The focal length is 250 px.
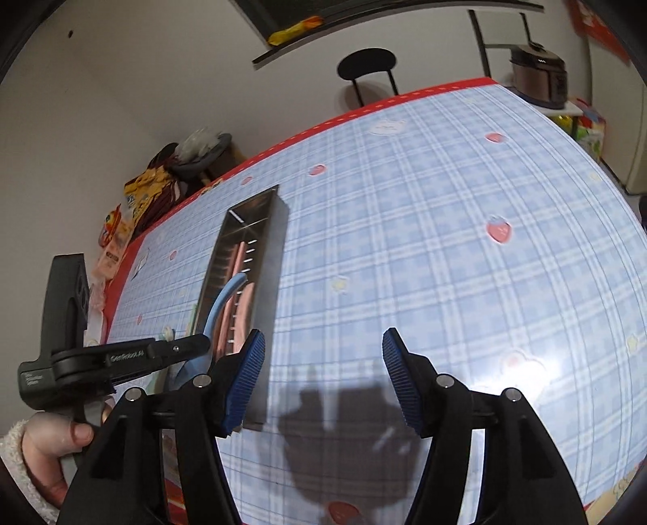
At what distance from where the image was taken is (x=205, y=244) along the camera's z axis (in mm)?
412

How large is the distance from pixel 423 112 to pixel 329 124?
189 millimetres

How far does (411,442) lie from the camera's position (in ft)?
0.448

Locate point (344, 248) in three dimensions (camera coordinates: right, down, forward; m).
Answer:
(0.023, -0.021, 0.257)

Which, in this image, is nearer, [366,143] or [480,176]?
[480,176]

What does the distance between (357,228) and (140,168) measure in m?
1.349

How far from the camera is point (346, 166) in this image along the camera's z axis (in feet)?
1.092

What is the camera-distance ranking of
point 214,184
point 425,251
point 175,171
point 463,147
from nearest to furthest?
point 425,251 < point 463,147 < point 214,184 < point 175,171

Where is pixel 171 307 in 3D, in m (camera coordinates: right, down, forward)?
(-0.259, 0.067, 0.369)

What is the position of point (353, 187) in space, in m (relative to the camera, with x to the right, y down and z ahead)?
(0.039, -0.102, 0.301)

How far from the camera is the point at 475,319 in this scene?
161 mm

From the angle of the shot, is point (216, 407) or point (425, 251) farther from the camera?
point (425, 251)

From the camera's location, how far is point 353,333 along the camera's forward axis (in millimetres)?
205

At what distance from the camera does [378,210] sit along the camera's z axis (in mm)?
262

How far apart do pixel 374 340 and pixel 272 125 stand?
1.246 meters

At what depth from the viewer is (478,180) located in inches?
8.56

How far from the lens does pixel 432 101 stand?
1.102 ft

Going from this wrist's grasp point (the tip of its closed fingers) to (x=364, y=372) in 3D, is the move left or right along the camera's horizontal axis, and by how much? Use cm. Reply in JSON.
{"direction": "right", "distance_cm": 3.2}

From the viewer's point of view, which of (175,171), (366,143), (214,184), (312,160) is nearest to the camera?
(366,143)

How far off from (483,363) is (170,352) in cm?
23.7

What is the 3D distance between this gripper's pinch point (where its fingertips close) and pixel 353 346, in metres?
0.079

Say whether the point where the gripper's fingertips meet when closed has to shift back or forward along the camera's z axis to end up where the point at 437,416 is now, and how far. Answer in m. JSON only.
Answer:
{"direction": "back", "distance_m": 0.068}

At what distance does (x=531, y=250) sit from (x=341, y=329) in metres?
0.185

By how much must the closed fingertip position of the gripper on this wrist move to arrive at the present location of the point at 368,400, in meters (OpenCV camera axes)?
(0.034, 0.064, 0.039)

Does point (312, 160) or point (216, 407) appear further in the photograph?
point (312, 160)

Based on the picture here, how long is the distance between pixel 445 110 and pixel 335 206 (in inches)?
10.05

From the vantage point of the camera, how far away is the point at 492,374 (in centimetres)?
13.4
